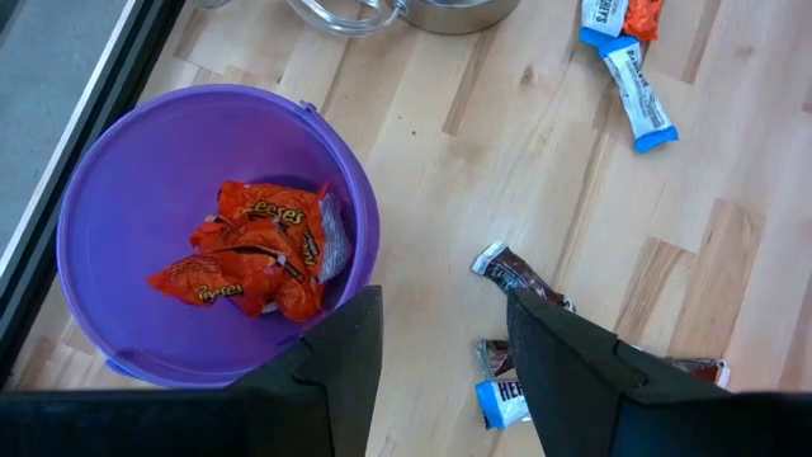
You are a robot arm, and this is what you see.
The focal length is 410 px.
To start with the rightmost of the two items in the image, which should the arm pick up, the orange-wrapped candy at (641,24) or the purple cup at (209,135)?
Answer:
The orange-wrapped candy.
Someone sees this photo reflected in a mirror. Which half, left or right, should they look at to find the purple cup at (209,135)?
Answer:
Right.
If I widen the canvas only on the side opposite where the orange-wrapped candy at (641,24) lies relative to the gripper, do I extend the left or right edge?
Answer:
Left.
